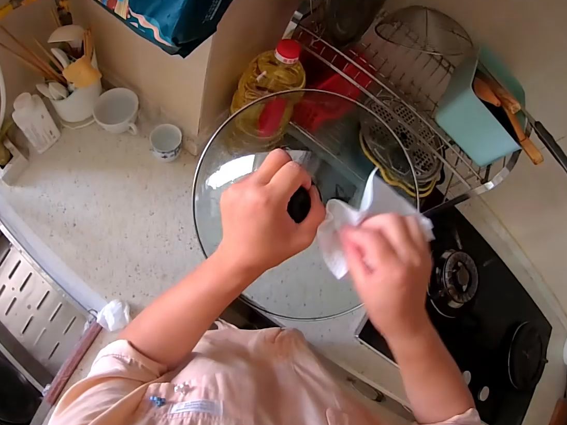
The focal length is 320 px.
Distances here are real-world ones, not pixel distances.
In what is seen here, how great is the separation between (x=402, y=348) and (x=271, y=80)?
1.284ft

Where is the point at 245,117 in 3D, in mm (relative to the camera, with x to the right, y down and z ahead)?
(-63, -162, 522)

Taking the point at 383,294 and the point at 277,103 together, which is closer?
the point at 383,294

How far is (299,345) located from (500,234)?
816mm

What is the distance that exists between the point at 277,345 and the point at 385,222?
0.234 meters

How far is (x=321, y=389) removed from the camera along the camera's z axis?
301 millimetres

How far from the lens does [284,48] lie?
0.400 m

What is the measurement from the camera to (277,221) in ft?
0.850

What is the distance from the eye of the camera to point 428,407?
28.7 cm

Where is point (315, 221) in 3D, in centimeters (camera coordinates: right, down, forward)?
(2.8, 0.8, 28.4)

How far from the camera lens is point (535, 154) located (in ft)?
1.089

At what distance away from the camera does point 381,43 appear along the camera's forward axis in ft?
1.800

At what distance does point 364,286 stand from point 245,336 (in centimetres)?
25.8

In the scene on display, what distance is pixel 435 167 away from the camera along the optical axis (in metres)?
0.627

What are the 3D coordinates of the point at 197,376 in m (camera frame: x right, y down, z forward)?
(-0.081, 0.152, 0.261)

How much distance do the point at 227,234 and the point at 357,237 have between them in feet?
0.384

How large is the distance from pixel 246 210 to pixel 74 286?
0.422 metres

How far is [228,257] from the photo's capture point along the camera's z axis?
0.290 metres

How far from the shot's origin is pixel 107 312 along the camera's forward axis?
450mm
